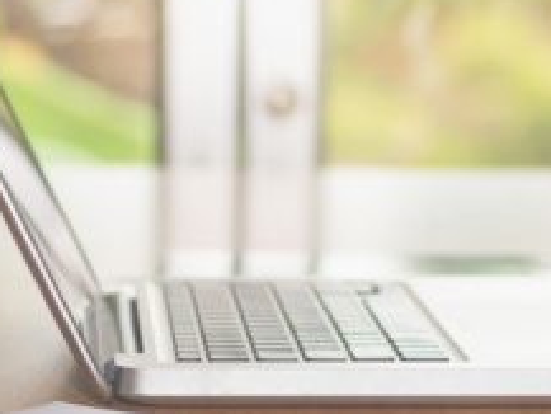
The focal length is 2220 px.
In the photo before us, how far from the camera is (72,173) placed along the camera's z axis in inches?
94.5

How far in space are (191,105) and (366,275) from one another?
4.71ft

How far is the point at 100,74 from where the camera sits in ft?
9.48

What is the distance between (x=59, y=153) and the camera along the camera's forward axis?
288cm

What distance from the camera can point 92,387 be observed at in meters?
1.00

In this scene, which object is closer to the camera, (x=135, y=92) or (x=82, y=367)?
(x=82, y=367)

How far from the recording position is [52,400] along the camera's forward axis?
3.25 ft

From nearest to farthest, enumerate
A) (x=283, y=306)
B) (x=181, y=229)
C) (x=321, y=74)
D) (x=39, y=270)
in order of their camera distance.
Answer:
(x=39, y=270), (x=283, y=306), (x=181, y=229), (x=321, y=74)

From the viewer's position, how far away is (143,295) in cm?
123

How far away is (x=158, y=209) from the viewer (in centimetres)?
205

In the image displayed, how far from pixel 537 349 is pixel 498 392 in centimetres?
8

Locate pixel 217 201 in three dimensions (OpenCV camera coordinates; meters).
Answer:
(-0.06, 0.00, 2.16)

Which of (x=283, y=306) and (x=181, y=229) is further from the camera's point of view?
(x=181, y=229)

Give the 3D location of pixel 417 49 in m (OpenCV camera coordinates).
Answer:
(0.19, -0.21, 2.92)

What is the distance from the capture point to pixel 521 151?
2968 mm

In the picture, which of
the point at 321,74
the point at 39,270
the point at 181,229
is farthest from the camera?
the point at 321,74

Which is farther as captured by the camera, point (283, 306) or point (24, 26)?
point (24, 26)

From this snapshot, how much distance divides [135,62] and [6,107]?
1.54 meters

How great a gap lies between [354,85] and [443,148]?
0.16 metres

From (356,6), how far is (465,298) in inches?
65.1

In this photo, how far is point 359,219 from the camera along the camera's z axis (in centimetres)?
196

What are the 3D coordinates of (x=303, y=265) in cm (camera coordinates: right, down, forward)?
(2, 4, 151)

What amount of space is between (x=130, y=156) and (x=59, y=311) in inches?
76.4
